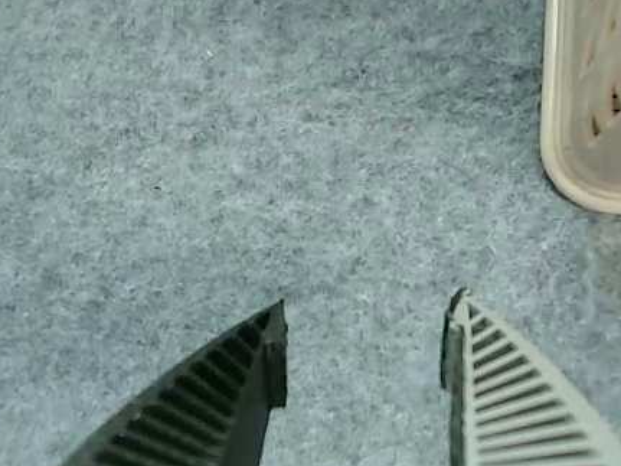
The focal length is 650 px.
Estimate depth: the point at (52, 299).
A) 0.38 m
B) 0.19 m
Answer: B
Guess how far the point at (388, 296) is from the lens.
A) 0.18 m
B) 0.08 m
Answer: A
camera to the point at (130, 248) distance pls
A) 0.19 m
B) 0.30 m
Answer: A
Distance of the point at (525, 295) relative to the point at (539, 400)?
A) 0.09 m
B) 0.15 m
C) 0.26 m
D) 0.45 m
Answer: A
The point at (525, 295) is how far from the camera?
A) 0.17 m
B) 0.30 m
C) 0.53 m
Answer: A
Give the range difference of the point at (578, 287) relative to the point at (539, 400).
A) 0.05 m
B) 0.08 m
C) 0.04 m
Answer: B
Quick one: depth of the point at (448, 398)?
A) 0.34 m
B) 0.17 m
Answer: B
